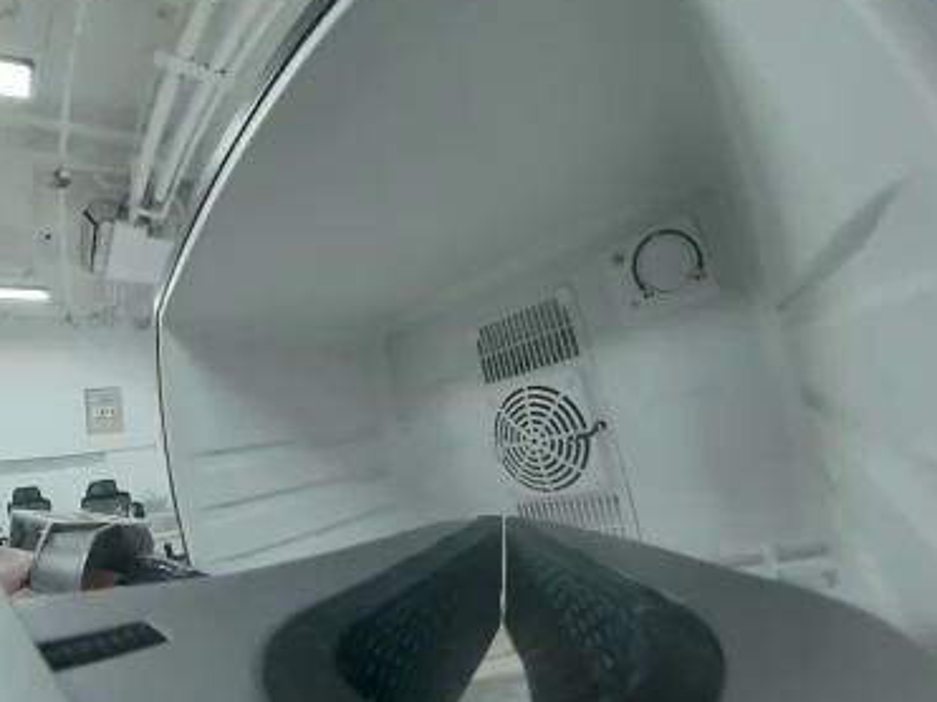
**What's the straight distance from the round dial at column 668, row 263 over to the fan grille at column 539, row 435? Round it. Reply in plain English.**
The 3D distance between the round dial at column 668, row 263 and the fan grille at column 539, row 435 comes to 6 inches.

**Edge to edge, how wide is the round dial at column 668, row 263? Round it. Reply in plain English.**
The span of the round dial at column 668, row 263 from edge to edge is 2 inches.

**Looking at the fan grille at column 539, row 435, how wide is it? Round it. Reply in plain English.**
The fan grille at column 539, row 435 has a width of 3 inches.

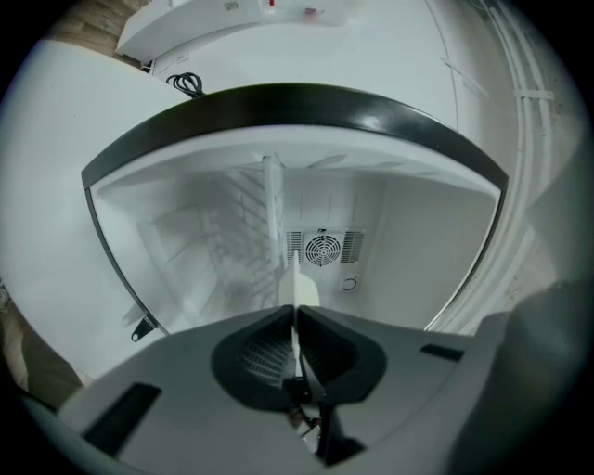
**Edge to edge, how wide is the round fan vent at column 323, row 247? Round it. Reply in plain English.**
The span of the round fan vent at column 323, row 247 from edge to edge is 3 inches.

